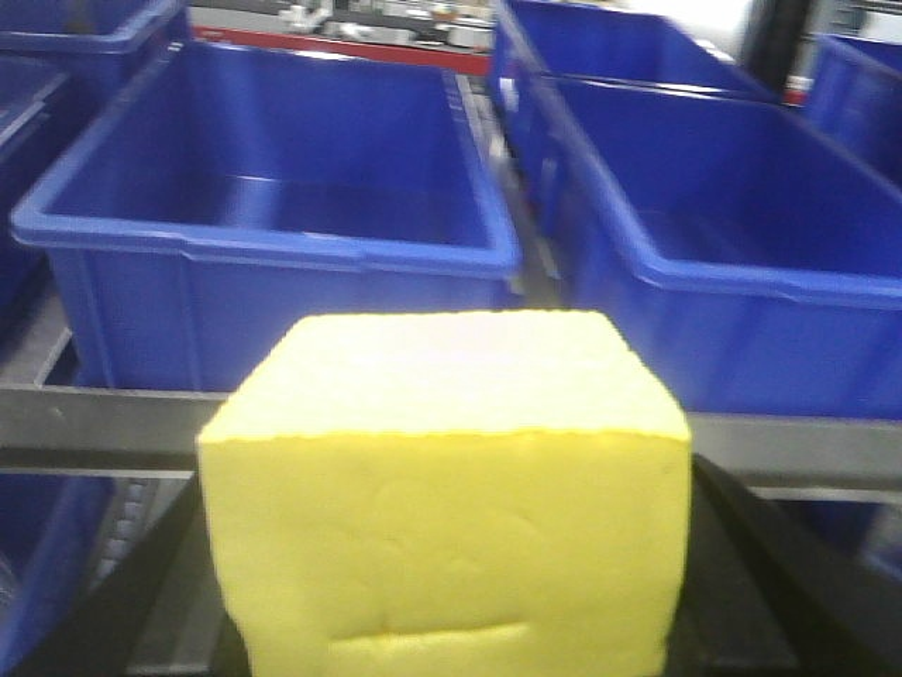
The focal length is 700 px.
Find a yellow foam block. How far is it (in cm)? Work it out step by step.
Location: (448, 467)
Endpoints: (203, 492), (691, 492)
Size in pixels = 691 - 203 = 488 px
Physical size ≈ 5.8 cm
Distance from the camera = focal length × physical size / size in pixels = 700 × 5.8 / 488 = 8.3 cm
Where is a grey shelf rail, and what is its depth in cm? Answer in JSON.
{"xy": [83, 423], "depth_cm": 58.1}
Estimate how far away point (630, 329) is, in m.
0.605
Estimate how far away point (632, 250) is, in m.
0.564
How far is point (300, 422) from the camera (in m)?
0.079
